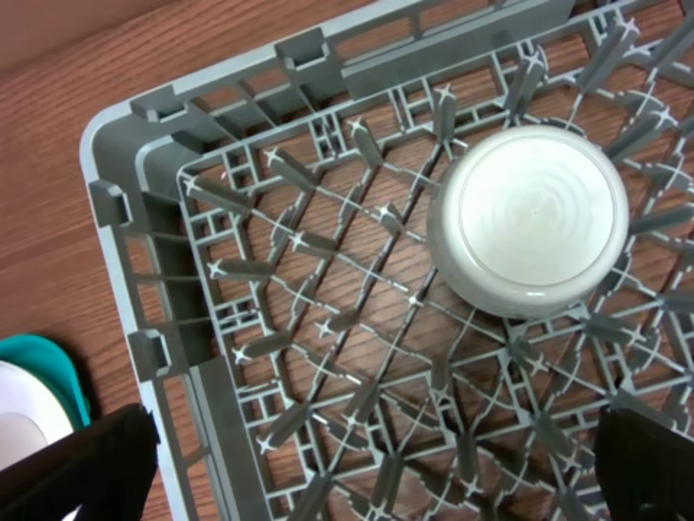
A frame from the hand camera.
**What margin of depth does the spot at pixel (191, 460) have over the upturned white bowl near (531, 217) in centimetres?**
5

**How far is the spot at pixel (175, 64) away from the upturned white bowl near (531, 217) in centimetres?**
32

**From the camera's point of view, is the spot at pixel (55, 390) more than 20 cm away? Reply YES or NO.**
YES

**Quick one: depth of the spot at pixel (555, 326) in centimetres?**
32

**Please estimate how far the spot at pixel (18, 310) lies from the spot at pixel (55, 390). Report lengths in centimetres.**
8

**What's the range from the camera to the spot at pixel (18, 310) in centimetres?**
41

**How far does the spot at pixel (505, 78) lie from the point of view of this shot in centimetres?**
34

